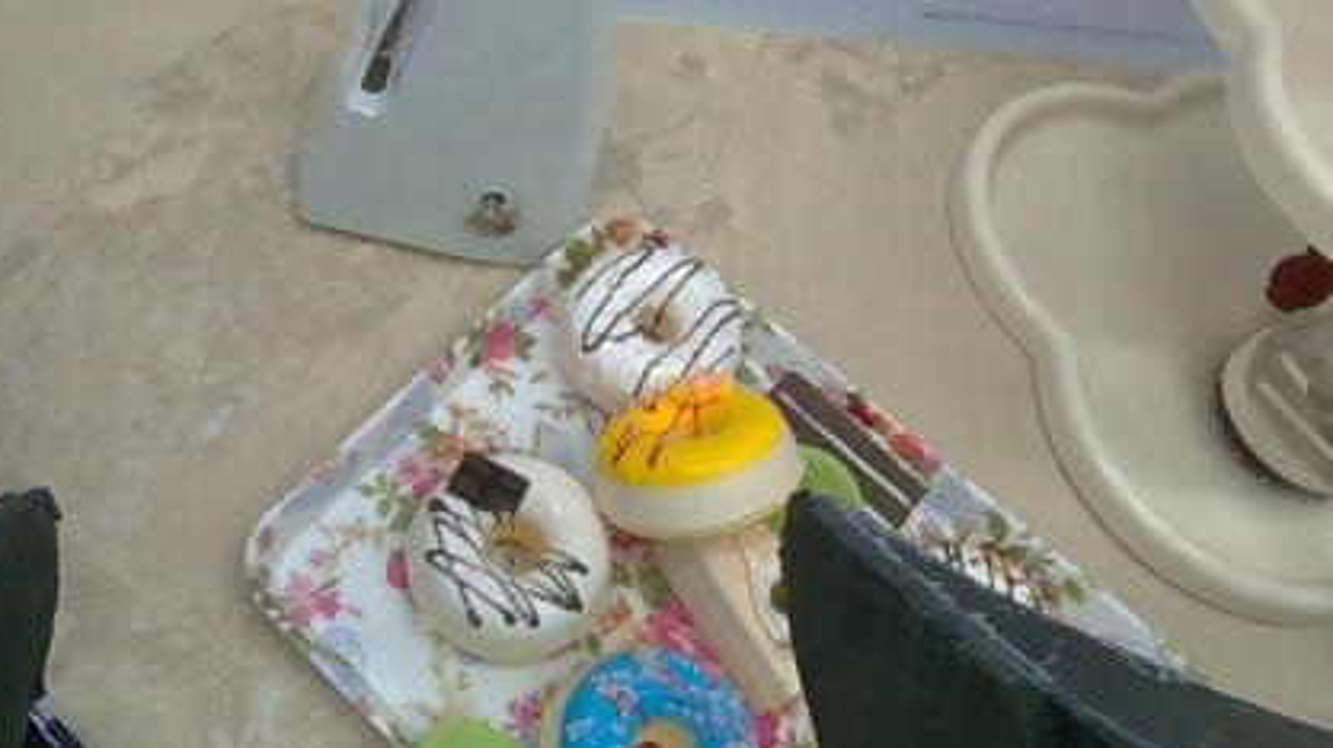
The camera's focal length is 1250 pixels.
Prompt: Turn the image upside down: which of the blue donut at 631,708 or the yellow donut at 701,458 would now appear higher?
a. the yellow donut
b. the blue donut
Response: b. the blue donut

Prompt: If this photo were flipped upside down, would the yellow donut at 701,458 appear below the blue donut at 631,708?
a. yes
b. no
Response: a. yes

